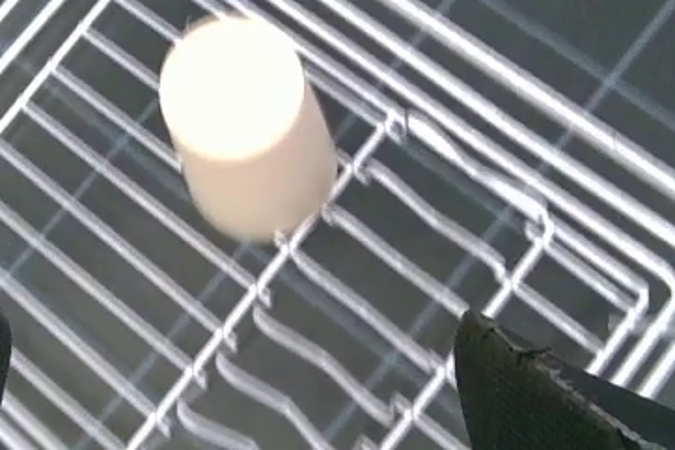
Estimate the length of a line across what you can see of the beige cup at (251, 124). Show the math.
Physical span ≈ 6.2 cm
Opposite edges: (177, 151), (316, 102)
Apparent span = sqrt((316 - 177)^2 + (151 - 102)^2) = 147 px
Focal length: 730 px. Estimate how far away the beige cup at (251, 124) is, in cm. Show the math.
Distance from the camera = focal length * physical span / apparent span = 730 * 6.2 / 147 = 30.8 cm
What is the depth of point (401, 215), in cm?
43.8
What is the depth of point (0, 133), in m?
0.474
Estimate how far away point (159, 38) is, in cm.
47.5
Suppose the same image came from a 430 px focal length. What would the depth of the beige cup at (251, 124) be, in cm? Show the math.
Distance from the camera = focal length * physical span / apparent span = 430 * 6.2 / 147 = 18.1 cm
